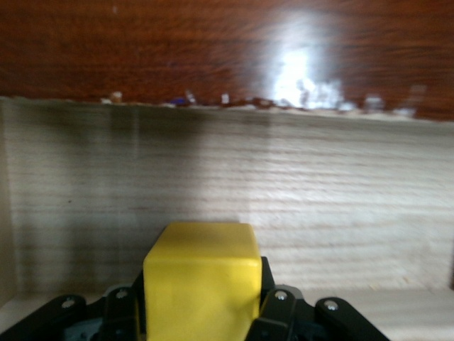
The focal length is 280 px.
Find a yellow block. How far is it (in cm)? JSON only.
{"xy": [202, 266], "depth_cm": 11.6}
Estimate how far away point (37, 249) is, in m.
0.17
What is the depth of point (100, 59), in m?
0.08
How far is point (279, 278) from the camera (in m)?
0.18
